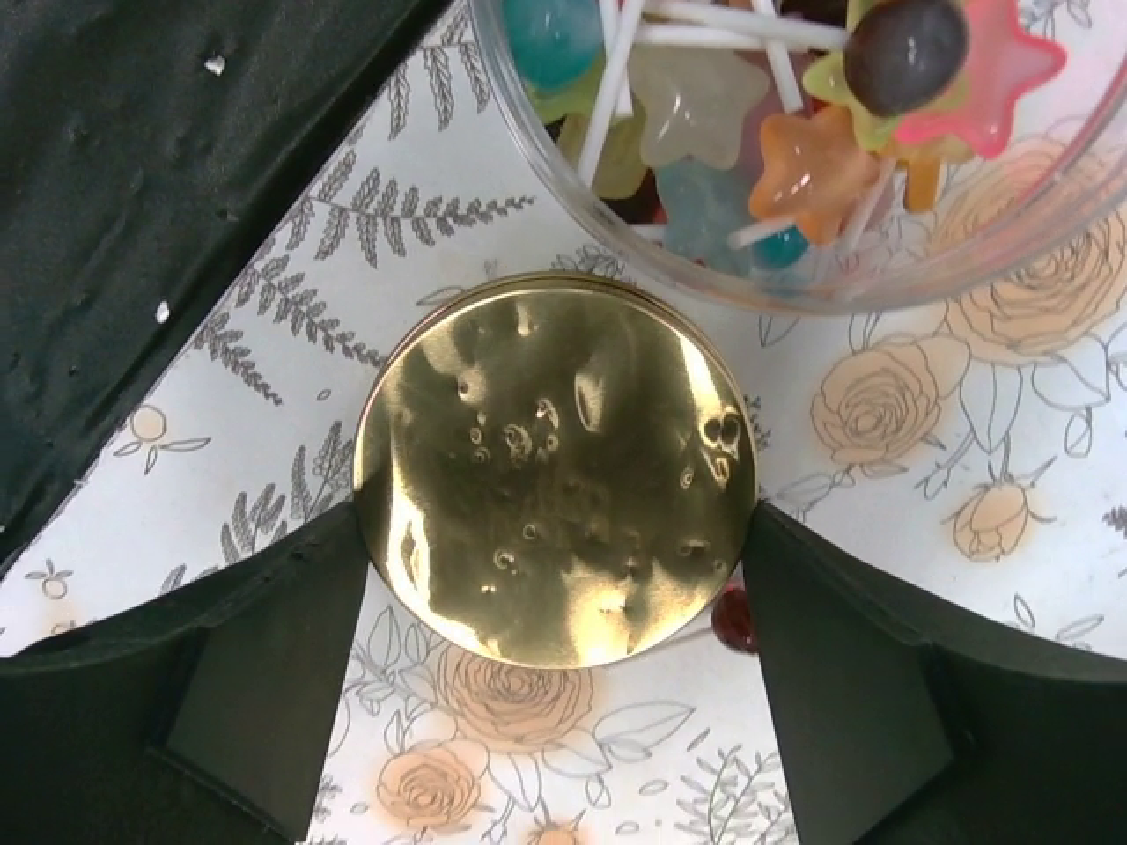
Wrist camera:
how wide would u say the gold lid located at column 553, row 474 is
7.8 centimetres.
